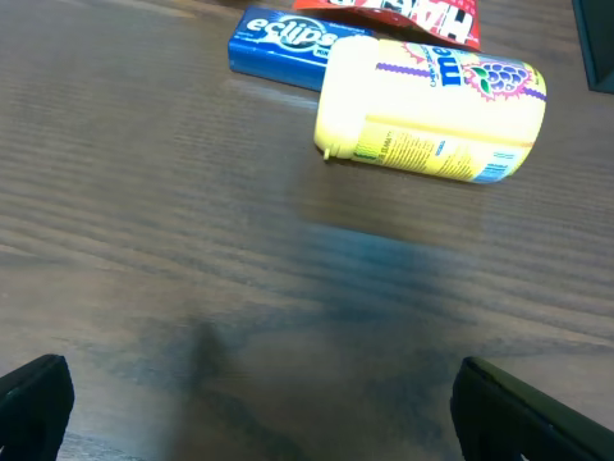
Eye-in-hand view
- Sorting by position in the frame with the highest in the image listed first, which of the yellow bottle at (430, 109) or the red packet at (444, 18) comes first?
= the red packet
- If a waterline drawn on the image rose steadily from its bottom edge, which of the red packet at (444, 18) or the yellow bottle at (430, 109) would it reach last?
= the red packet
- On which side should I place a label so it stays clear of the yellow bottle at (430, 109), right or left?
= left
- If this shot were printed on clear film and looked at from the front, would the blue Oreo pack appear on the left or right of the red packet at (444, 18)?
= left
- Sorting detections by x descending, would the red packet at (444, 18) come before or after an object sitting exactly at the image centre?
= before
- A cursor meant for the blue Oreo pack was placed on the yellow bottle at (430, 109) by mistake. Which direction, as seen in this photo, corrects it: right or left?
= left
